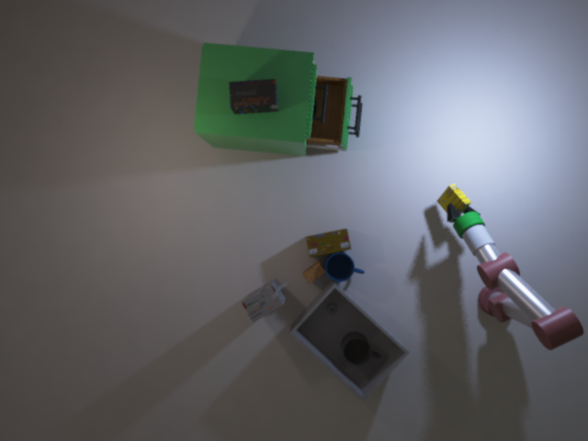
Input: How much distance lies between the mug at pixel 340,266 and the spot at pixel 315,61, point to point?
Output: About 0.67 m.
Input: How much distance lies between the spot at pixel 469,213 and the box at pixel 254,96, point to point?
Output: About 0.69 m.
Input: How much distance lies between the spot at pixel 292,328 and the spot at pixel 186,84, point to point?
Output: About 0.85 m.
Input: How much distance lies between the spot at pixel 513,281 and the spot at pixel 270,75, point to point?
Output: About 0.84 m.
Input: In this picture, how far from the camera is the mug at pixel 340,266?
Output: About 1.53 m.
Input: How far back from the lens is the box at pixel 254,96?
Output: About 1.21 m.
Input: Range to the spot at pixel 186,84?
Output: About 1.55 m.
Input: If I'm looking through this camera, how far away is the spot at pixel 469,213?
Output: About 1.36 m.
